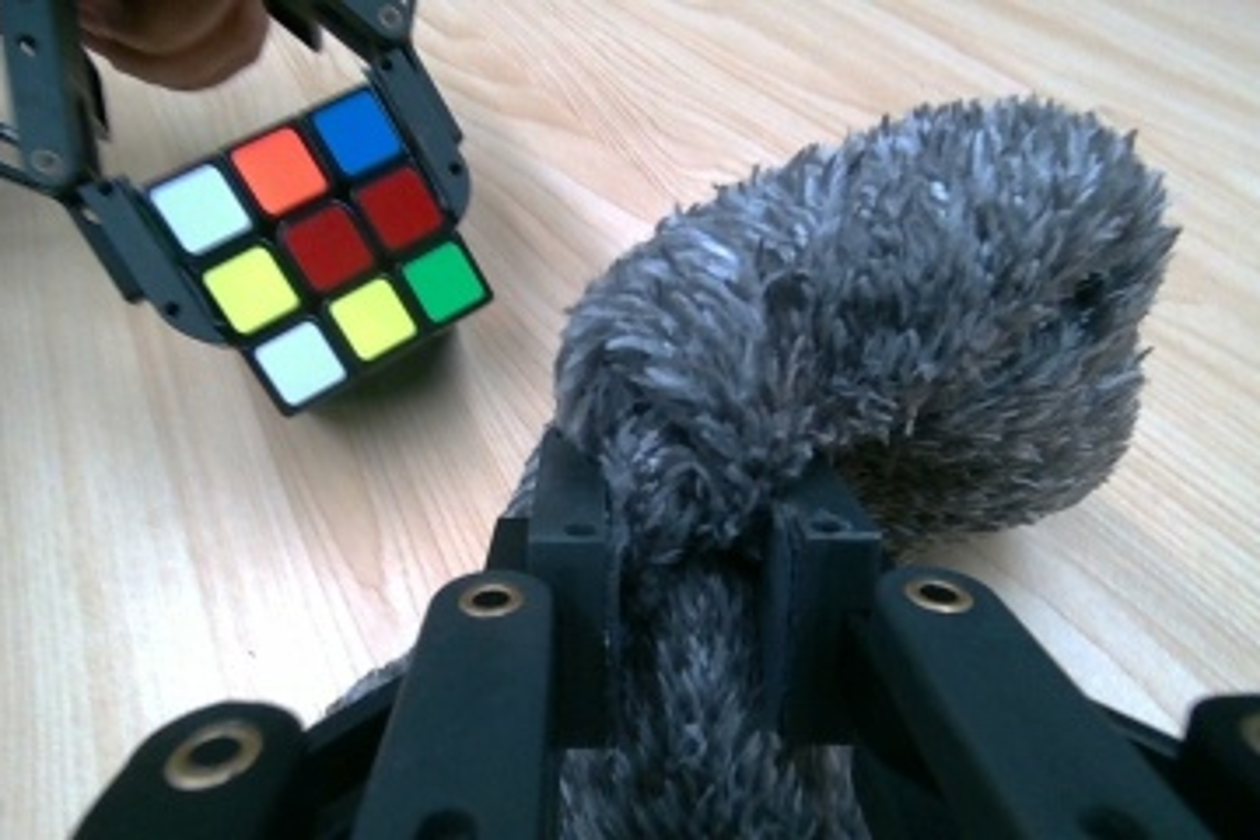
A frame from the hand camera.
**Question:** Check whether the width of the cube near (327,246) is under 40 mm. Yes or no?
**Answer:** no

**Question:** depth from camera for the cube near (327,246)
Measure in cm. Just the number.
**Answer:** 17

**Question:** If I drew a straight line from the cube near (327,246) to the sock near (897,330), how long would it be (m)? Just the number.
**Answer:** 0.13

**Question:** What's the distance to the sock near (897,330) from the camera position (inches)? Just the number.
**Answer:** 3

